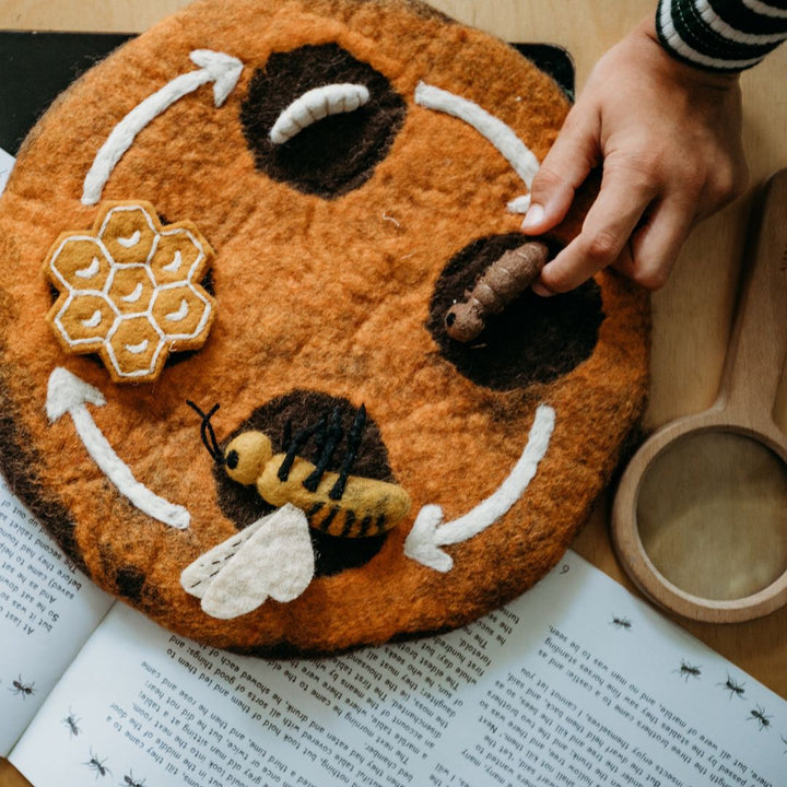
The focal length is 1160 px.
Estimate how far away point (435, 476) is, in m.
0.60
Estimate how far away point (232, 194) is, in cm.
60.7
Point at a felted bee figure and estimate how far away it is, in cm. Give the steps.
Location: (309, 478)
Endpoints: (189, 406), (406, 515)
Span in pixels = √((406 − 189)² + (515 − 406)²) = 243 px
True span ≈ 12.0 cm
Depth = focal length × true span / span in pixels = 1160 × 12.0 / 243 = 57.3 cm
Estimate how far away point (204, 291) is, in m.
0.60
